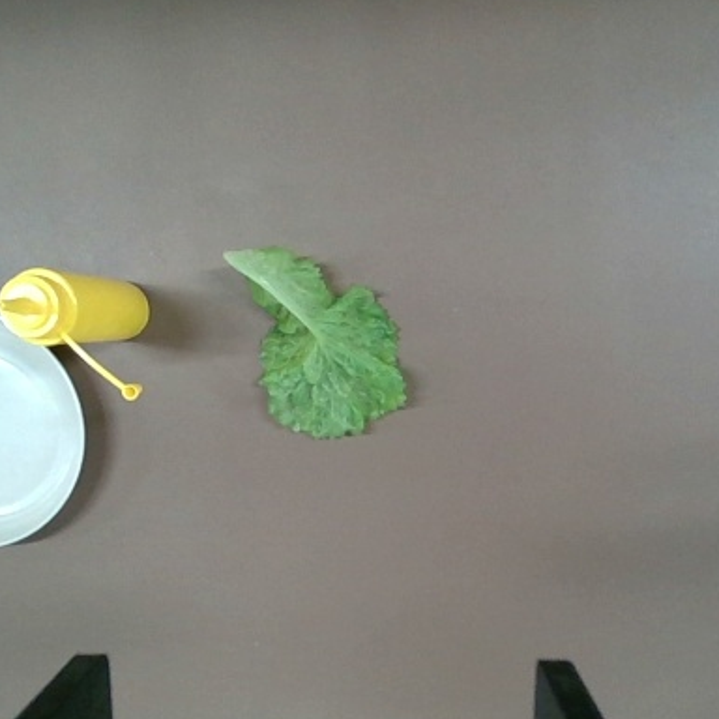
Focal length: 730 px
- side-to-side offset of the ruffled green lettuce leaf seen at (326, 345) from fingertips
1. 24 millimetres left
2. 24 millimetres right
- 1
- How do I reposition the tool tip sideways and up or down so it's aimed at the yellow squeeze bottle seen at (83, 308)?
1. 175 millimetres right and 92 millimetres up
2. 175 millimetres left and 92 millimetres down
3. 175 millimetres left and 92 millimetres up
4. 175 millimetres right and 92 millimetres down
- 3
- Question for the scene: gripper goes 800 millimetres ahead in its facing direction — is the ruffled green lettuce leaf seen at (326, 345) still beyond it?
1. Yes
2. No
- 2
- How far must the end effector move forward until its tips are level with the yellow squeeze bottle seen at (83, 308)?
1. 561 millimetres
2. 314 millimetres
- 2
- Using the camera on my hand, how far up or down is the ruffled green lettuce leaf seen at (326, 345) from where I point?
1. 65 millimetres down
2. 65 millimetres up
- 2
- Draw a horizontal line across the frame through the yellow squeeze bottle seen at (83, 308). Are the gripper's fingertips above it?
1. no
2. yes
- 1
